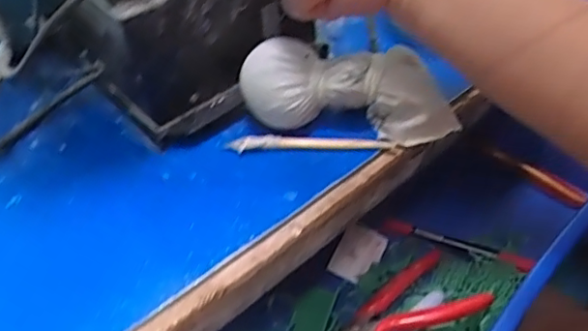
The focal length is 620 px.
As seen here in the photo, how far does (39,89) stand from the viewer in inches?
19.87

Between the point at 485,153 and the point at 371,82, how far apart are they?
196 millimetres

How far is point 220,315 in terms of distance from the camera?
1.259 ft

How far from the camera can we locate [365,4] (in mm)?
386

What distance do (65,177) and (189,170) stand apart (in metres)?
0.088

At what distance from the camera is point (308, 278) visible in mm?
512

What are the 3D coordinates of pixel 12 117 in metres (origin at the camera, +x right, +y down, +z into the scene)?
(-0.223, -0.038, 0.490)

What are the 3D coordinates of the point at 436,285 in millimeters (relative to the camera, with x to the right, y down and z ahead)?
(117, 99, 509)

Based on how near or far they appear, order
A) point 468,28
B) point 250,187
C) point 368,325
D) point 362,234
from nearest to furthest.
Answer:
point 468,28 → point 250,187 → point 368,325 → point 362,234

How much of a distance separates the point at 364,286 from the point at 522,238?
5.73 inches

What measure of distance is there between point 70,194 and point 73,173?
15mm

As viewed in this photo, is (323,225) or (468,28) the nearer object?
(468,28)

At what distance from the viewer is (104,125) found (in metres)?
0.461

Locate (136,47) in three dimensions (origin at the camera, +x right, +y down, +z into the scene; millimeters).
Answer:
(-98, -73, 387)

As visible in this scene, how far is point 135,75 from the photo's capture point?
40.9 centimetres

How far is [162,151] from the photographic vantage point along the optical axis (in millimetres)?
443

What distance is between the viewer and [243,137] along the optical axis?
441mm

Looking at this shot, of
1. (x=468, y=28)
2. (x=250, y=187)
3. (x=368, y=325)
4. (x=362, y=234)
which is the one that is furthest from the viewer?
(x=362, y=234)

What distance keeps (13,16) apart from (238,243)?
24.9 centimetres

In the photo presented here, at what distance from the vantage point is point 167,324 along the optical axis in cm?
34.8

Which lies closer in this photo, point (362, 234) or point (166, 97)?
point (166, 97)

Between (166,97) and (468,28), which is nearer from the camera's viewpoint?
(468,28)

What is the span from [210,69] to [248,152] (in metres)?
0.064
